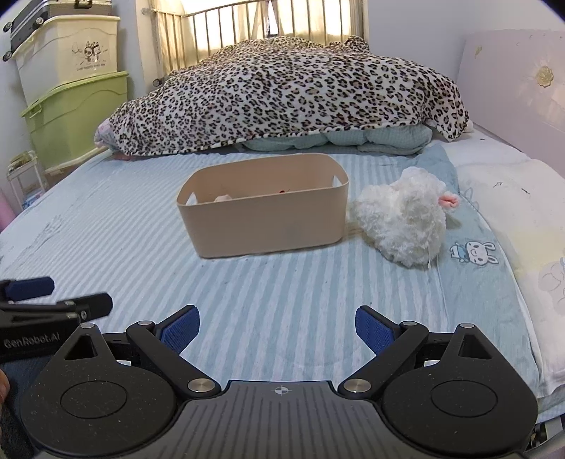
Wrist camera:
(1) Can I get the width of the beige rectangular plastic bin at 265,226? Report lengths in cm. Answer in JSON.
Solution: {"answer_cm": 27.1}
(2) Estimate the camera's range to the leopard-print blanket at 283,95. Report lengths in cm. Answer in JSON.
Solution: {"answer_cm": 76.6}
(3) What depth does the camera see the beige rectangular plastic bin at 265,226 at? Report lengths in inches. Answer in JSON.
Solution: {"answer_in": 16.6}
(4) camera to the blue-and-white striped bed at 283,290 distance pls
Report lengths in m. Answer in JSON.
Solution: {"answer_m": 0.397}
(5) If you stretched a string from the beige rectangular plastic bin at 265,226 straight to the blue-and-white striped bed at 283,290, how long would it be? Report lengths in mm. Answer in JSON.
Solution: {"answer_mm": 105}
